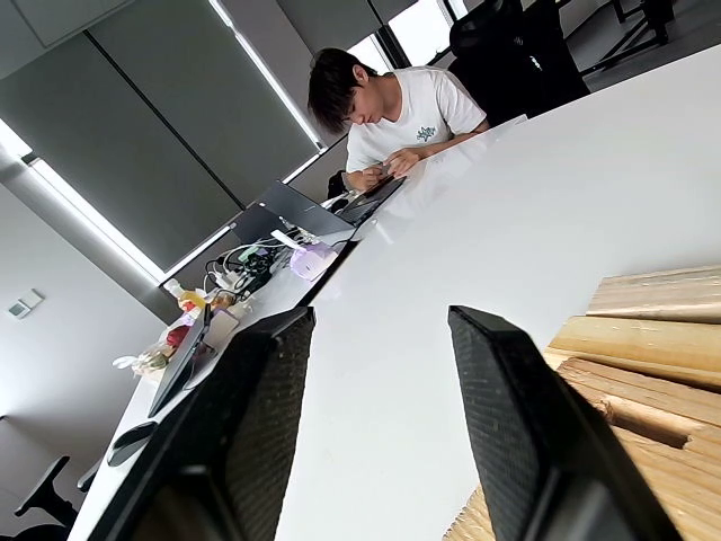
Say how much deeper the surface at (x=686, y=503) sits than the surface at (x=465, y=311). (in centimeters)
Approximately 3.1 cm.
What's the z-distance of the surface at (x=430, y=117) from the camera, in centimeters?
Close to 102.7 cm.
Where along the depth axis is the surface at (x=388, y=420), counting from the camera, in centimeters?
That's 29.2 cm.
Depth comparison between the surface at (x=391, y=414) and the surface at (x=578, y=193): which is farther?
Looks like the surface at (x=578, y=193).
